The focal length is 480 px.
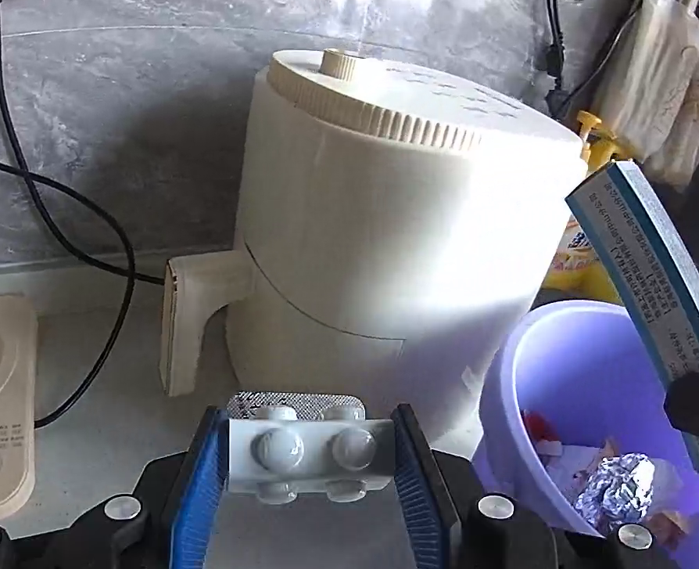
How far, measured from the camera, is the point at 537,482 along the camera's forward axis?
166 millimetres

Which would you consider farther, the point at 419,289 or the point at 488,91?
the point at 488,91

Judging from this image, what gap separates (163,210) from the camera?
41.1 centimetres

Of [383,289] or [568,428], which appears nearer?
[383,289]

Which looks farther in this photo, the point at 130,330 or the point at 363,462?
the point at 130,330

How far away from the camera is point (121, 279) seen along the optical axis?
413 mm

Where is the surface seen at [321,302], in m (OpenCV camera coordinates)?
(-0.015, 0.010, 0.258)

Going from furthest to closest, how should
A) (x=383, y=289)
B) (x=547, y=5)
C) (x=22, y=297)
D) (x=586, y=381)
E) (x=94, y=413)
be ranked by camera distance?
(x=547, y=5), (x=22, y=297), (x=94, y=413), (x=586, y=381), (x=383, y=289)

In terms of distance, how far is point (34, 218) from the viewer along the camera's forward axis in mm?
355

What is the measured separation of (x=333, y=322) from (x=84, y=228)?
269mm

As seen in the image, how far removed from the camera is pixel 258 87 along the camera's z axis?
0.284 m

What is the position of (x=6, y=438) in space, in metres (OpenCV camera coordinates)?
(-0.231, 0.105, 0.253)

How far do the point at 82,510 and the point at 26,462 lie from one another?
0.049 m

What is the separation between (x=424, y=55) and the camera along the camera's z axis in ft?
1.401

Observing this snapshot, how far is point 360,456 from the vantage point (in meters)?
0.111

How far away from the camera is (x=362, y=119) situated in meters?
0.211

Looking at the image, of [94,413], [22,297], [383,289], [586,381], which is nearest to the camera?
[383,289]

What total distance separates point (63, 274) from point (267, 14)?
0.292 m

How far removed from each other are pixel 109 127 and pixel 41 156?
0.209 feet

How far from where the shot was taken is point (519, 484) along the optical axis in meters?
0.173

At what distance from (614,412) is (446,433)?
140 mm

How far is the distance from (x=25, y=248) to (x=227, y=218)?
7.76 inches

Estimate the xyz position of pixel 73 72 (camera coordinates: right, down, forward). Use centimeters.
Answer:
(-21.0, -16.8, 30.4)
